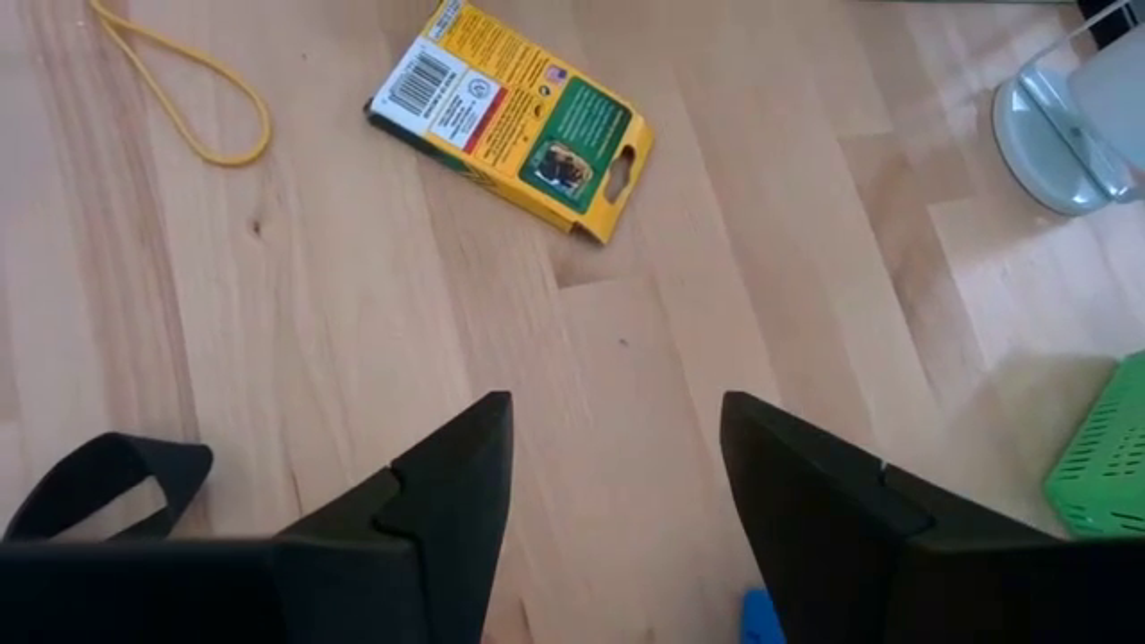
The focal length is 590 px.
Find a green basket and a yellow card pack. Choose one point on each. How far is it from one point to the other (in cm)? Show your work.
Green basket: pixel (1095, 483), depth ≈ 28.3 cm
Yellow card pack: pixel (483, 99), depth ≈ 25.0 cm
Difference across the image ≈ 34.3 cm
Depth difference = 28.3 - 25.0 = 3.3 cm
Total distance = √(difference across the image² + depth difference²) = √(34.3² + 3.3²) = 34.5 cm
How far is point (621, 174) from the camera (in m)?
0.269
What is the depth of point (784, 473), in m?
0.083
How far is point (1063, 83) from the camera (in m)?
0.376
